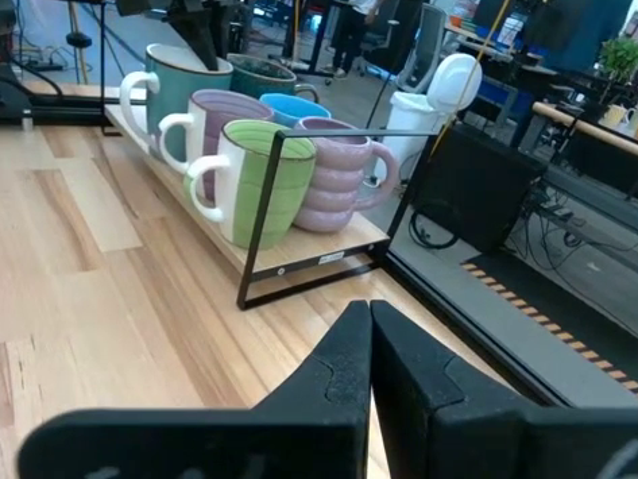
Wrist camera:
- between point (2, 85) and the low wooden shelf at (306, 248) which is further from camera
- That would be point (2, 85).
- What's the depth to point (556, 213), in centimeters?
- 264.9 cm, roughly.
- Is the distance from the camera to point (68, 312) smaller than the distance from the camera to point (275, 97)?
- yes
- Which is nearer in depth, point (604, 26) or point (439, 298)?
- I'd say point (439, 298).
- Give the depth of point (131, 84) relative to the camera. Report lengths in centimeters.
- 47.9 cm from the camera.
